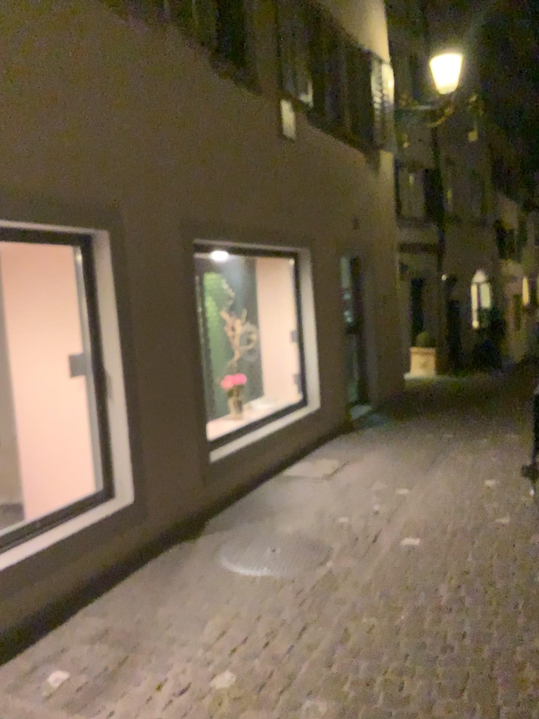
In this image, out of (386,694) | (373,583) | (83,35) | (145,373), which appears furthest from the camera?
(145,373)

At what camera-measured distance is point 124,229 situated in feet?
13.8

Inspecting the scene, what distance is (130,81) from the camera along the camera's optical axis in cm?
431

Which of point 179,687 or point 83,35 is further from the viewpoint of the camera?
point 83,35

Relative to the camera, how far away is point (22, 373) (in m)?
4.30

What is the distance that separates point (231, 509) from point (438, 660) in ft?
7.76

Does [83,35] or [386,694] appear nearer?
[386,694]

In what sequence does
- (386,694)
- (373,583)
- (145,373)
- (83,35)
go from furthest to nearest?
(145,373), (83,35), (373,583), (386,694)

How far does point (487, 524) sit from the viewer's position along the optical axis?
4186mm

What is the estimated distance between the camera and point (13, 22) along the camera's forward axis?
3.35 meters

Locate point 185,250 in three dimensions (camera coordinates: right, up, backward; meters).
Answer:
(-0.62, 0.81, -4.89)

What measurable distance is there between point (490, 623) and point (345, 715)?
0.90 m

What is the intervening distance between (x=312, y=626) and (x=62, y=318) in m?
2.42

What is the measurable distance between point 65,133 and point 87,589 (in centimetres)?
256

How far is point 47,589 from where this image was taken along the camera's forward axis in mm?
3481

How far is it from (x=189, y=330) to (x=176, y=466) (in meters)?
0.99

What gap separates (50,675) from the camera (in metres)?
2.88

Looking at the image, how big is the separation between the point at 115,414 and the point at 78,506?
0.60 meters

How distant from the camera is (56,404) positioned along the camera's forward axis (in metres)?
4.28

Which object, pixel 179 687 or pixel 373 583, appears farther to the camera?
pixel 373 583

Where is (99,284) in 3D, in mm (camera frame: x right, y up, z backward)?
(-1060, 467, -4103)

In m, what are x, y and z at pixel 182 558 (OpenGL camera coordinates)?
(-0.53, -1.21, -4.02)

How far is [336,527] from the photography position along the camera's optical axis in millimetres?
4407
